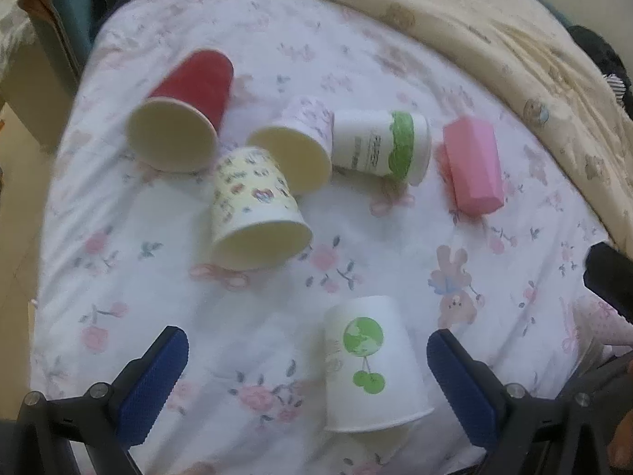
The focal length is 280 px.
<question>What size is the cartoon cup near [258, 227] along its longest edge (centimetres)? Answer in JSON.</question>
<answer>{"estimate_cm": 8.5}</answer>
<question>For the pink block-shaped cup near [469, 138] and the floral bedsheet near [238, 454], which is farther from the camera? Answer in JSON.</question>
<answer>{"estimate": "pink block-shaped cup"}</answer>
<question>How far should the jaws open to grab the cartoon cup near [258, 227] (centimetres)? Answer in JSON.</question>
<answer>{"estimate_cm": 5.5}</answer>
